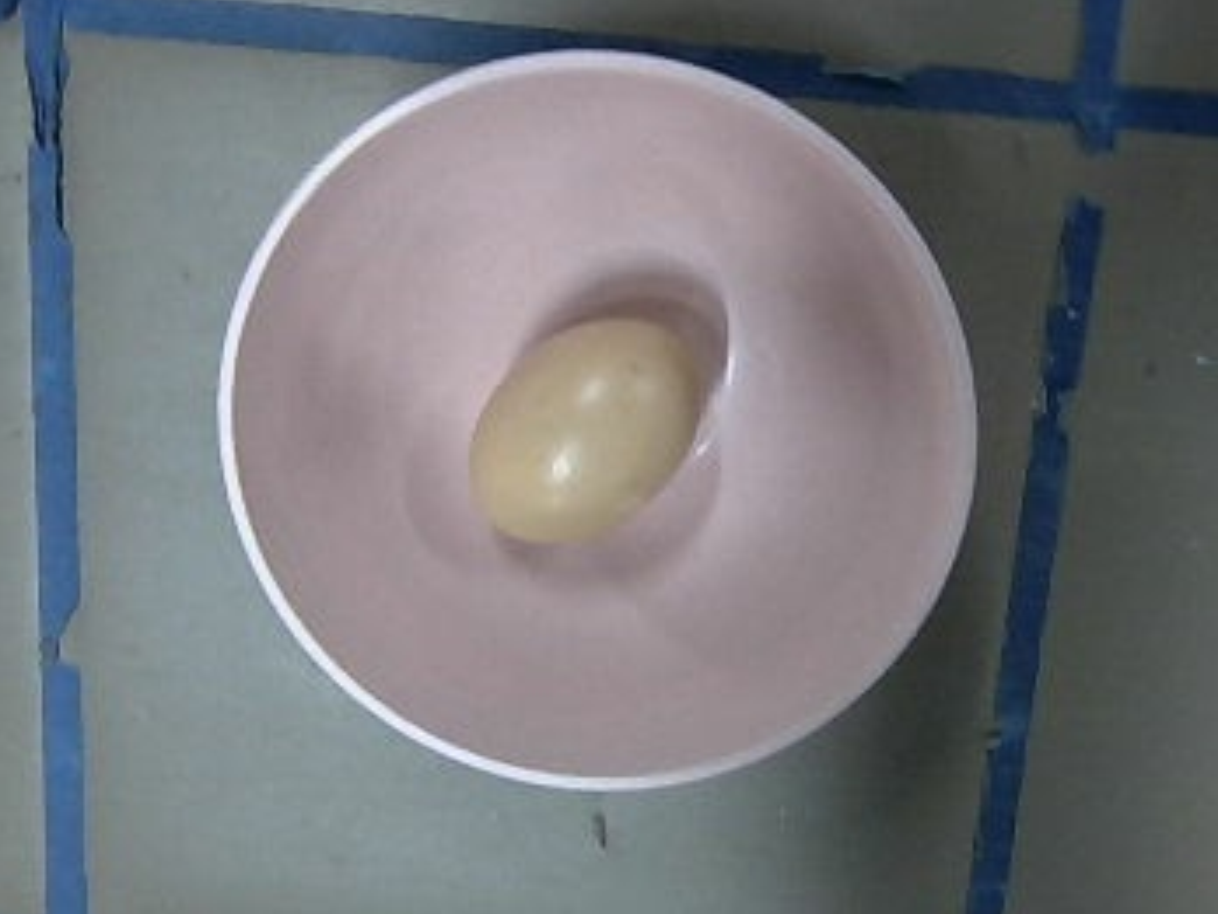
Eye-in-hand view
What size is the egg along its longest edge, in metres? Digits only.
0.059

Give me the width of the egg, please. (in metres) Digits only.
0.041

